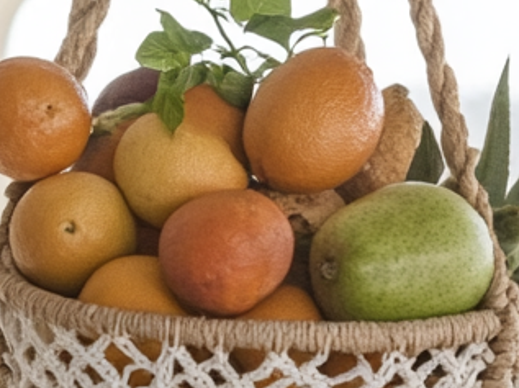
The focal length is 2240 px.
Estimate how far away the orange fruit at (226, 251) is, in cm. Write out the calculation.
Endpoints: (158, 251), (293, 251)
Actual size: about 6.6 cm
Size in pixels = 293 - 158 = 135 px
Distance = focal length * actual size / size in pixels = 2240 * 6.6 / 135 = 109.5 cm
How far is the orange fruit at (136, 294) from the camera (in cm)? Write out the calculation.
Endpoints: (109, 260), (154, 358)
Actual size: about 5.4 cm
Size in pixels = sqrt((154 - 109)^2 + (358 - 260)^2) = 108 px
Distance = focal length * actual size / size in pixels = 2240 * 5.4 / 108 = 112.0 cm
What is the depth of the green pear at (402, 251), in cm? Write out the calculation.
Endpoints: (310, 251), (494, 251)
Actual size: about 9.1 cm
Size in pixels = 494 - 310 = 184 px
Distance = focal length * actual size / size in pixels = 2240 * 9.1 / 184 = 110.8 cm
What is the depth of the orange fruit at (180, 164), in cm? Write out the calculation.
Endpoints: (119, 188), (222, 139)
Actual size: about 5.9 cm
Size in pixels = sqrt((222 - 119)^2 + (188 - 139)^2) = 114 px
Distance = focal length * actual size / size in pixels = 2240 * 5.9 / 114 = 115.9 cm
